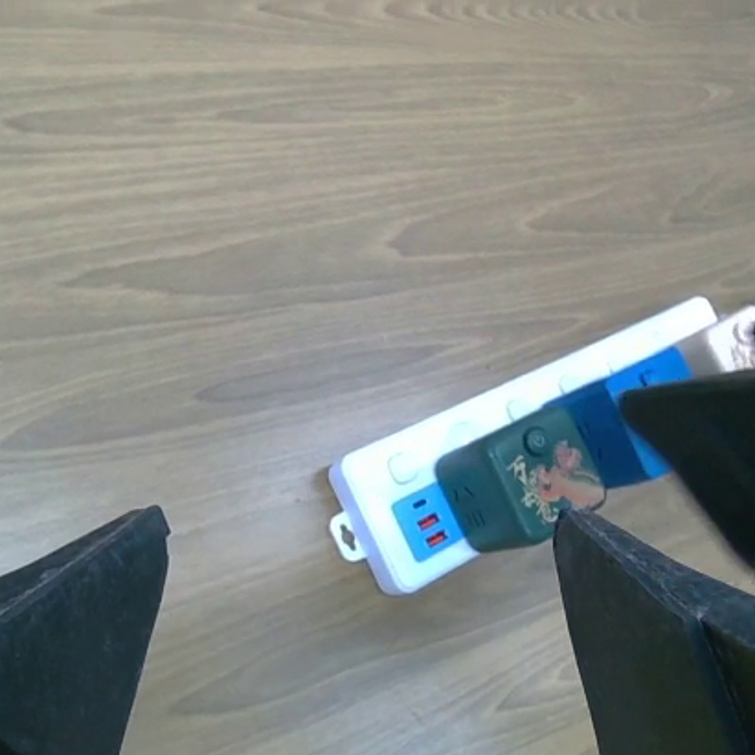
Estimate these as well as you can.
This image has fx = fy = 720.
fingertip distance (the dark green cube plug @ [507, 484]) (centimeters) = 19.4
